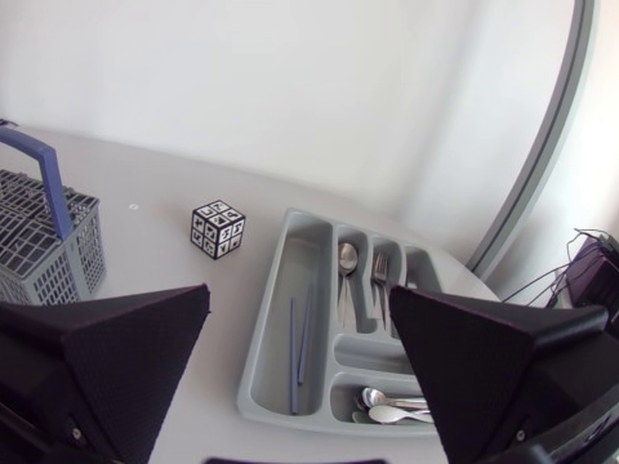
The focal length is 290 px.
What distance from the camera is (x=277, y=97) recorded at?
645mm

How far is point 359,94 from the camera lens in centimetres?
64.6

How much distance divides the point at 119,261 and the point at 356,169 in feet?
1.962

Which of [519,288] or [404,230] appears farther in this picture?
[519,288]

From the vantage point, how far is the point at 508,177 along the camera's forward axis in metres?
0.767

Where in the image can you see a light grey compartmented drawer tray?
[267, 338]

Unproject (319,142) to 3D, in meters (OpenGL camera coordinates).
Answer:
(0.025, 0.224, -0.711)

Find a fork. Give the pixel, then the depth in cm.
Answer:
(381, 273), 50.7 cm

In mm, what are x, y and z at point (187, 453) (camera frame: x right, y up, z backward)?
(-112, -211, -200)

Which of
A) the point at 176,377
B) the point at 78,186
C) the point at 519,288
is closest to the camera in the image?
the point at 176,377

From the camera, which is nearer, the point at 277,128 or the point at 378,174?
the point at 277,128

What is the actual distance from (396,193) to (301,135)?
1.024ft

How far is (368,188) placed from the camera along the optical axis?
0.786m

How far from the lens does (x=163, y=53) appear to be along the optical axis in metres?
0.557

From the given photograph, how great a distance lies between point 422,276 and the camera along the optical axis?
508mm

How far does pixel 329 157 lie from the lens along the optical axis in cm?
73.5

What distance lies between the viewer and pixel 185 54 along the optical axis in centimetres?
56.7

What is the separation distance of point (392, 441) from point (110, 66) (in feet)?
3.164

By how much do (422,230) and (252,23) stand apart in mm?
750

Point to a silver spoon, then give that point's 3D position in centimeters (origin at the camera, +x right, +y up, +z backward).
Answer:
[347, 258], at (6.5, -4.6, -50.2)
